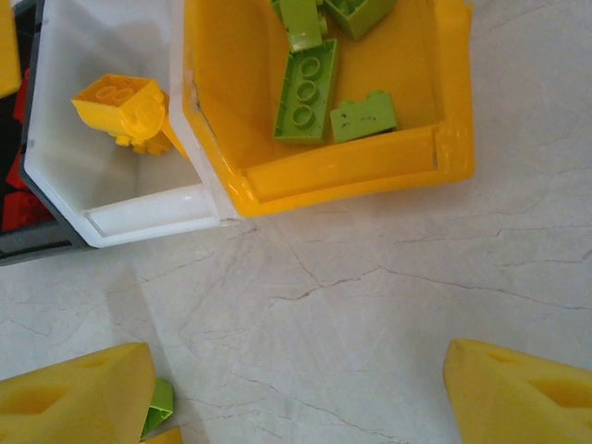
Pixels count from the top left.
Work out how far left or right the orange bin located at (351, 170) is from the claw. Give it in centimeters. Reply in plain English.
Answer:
2.7 cm to the right to line up with the orange bin located at (351, 170).
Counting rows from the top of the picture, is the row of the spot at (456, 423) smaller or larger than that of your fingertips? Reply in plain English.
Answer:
The row number is larger for the spot at (456, 423).
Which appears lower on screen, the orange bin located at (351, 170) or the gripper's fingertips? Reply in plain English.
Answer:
In the photo, the gripper's fingertips appear lower than the orange bin located at (351, 170).
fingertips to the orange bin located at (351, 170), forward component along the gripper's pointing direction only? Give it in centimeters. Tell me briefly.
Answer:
Close to 9.8 cm.
